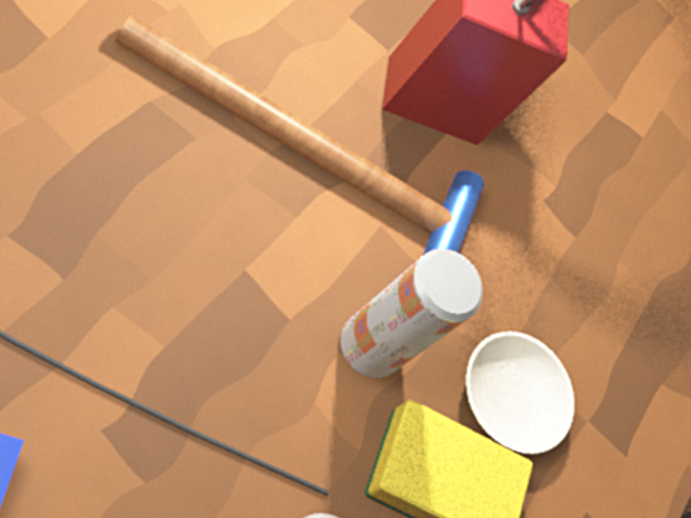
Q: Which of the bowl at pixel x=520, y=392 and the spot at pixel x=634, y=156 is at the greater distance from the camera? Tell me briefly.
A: Looks like the spot at pixel x=634, y=156.
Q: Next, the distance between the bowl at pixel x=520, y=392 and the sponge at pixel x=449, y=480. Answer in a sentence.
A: I'd say 121 mm.
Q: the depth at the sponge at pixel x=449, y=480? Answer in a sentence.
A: It's roughly 832 mm from the lens.
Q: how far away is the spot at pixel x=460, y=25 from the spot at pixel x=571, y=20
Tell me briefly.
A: About 302 mm apart.
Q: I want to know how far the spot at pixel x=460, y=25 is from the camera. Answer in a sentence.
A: Its depth is about 868 mm.
